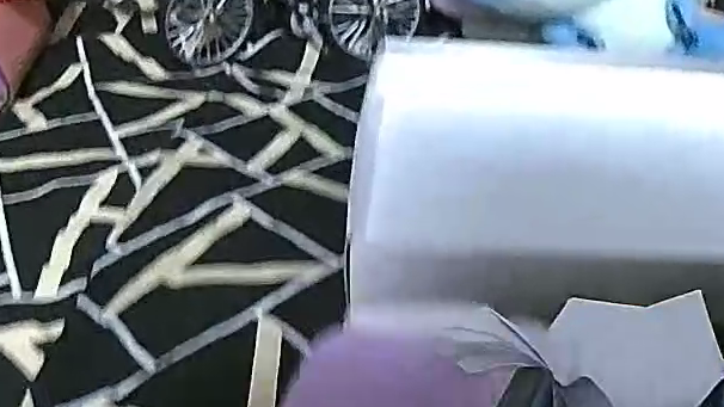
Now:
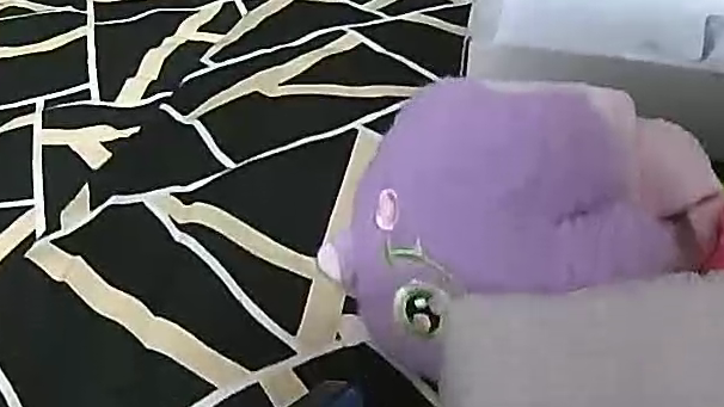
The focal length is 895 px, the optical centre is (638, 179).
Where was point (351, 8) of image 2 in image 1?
[237, 172]
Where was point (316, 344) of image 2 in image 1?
out of view
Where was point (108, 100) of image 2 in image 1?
[29, 293]
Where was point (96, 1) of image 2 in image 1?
out of view
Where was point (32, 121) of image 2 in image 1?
out of view
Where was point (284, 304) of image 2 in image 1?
out of view
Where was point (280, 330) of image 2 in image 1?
out of view
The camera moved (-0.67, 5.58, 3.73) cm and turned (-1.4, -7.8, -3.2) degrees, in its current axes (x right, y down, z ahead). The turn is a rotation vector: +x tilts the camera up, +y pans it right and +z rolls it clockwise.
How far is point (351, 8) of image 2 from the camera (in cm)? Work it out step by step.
In image 1: (237, 172)
Lens distortion: too large to triangulate
Estimated depth ~ 39.6 cm
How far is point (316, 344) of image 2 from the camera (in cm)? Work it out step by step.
In image 1: out of view, so can't triangulate
Estimated depth ~ 20.8 cm
